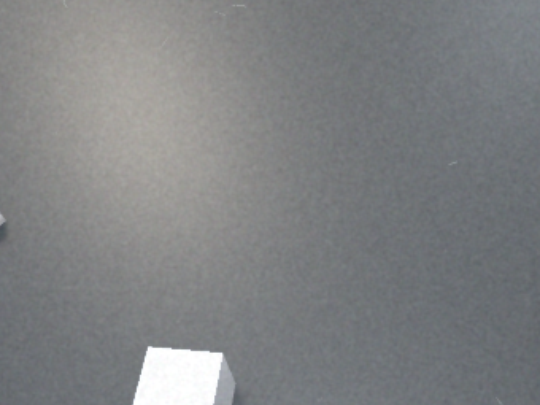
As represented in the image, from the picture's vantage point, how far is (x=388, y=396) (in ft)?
0.852

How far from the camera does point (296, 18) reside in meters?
0.417

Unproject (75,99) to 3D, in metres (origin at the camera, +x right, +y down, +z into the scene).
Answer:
(-0.121, -0.064, 0.395)

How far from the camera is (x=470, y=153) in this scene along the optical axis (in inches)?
13.04

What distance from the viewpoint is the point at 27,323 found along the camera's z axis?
0.988 feet

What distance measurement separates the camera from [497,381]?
0.847 ft

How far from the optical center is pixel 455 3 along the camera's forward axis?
1.331ft

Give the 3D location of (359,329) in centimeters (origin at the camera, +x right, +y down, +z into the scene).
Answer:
(3.9, 5.6, 27.9)

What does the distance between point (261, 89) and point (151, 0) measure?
128 mm

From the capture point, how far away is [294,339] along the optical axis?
0.918 ft

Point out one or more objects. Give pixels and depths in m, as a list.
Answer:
- cube (183, 401): 0.237 m

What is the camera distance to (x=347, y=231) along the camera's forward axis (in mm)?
311
